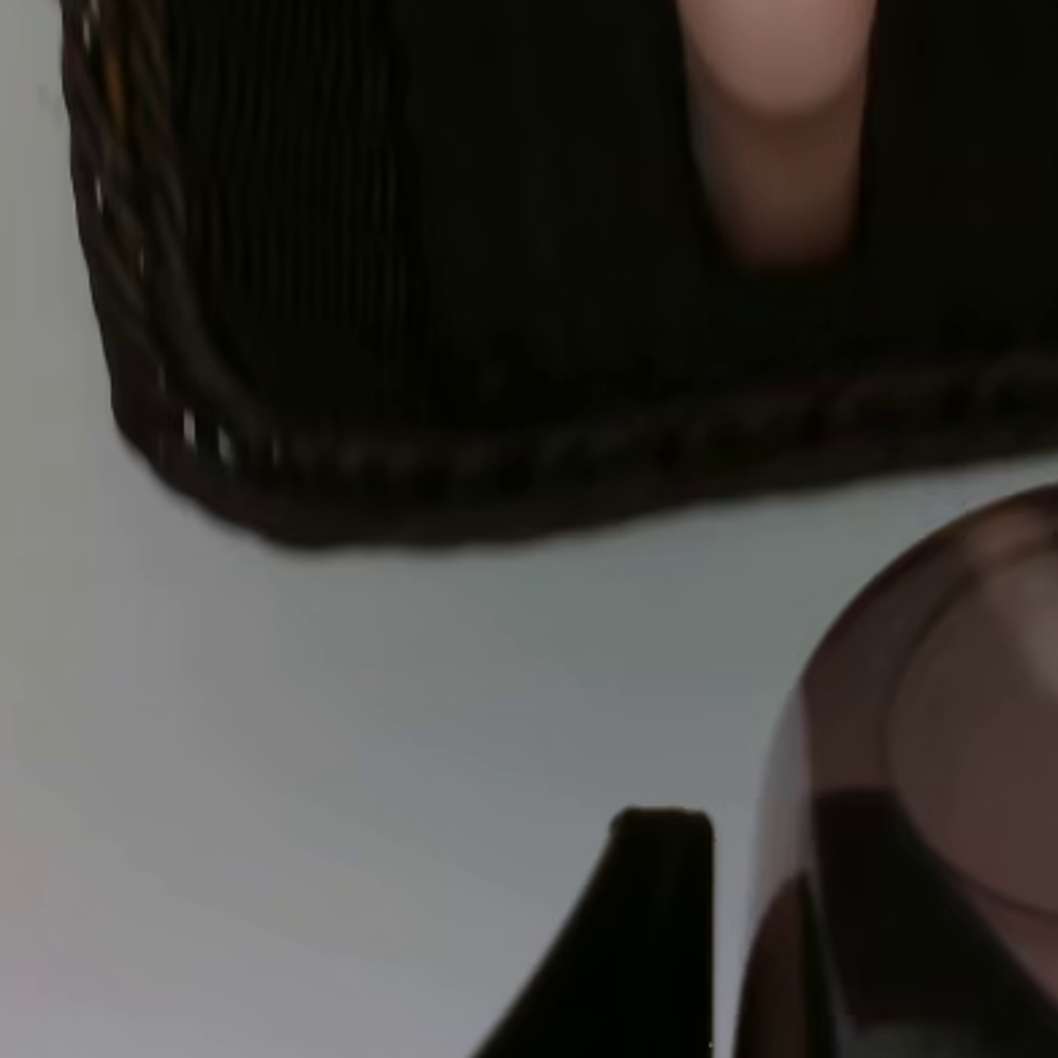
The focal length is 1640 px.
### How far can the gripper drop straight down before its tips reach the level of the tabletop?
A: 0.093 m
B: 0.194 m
B

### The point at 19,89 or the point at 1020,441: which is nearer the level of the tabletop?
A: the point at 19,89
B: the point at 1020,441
A

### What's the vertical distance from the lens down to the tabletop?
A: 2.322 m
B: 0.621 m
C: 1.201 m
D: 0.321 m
D

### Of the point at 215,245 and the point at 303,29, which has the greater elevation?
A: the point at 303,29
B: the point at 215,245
B

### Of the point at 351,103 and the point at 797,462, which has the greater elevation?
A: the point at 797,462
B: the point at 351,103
A

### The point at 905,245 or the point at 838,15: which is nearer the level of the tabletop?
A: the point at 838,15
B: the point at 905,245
B

